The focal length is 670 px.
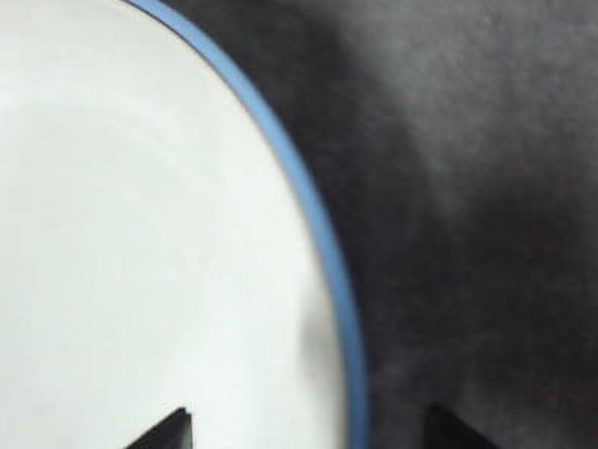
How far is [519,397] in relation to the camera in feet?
0.422

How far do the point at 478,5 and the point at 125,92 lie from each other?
0.081m

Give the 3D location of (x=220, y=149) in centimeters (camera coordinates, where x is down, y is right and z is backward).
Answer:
(-1.6, -1.6, -14.2)

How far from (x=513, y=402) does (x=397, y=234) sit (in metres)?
0.042

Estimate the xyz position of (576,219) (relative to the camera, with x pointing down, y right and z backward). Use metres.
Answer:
(-0.001, 0.052, -0.126)

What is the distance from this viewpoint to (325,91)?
156 millimetres

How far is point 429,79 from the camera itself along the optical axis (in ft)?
0.470

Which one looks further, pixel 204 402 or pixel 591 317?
pixel 204 402

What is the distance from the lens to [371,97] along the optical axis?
150mm

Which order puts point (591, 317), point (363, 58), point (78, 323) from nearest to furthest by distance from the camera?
point (591, 317), point (363, 58), point (78, 323)

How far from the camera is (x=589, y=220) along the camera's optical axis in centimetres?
12.5

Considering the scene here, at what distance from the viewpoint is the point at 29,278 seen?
186mm

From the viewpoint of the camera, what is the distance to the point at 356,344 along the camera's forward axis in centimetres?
12.1

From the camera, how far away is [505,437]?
130 mm

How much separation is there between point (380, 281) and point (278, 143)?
0.127ft

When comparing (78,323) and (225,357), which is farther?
(78,323)

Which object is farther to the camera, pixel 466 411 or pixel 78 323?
pixel 78 323

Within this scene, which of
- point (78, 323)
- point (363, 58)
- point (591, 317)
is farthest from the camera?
point (78, 323)

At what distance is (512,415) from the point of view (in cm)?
12.9

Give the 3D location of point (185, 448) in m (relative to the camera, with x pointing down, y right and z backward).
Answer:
(0.039, -0.020, -0.115)

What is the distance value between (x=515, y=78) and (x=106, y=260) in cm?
10.6

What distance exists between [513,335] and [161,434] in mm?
70

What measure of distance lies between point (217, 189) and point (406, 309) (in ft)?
0.159
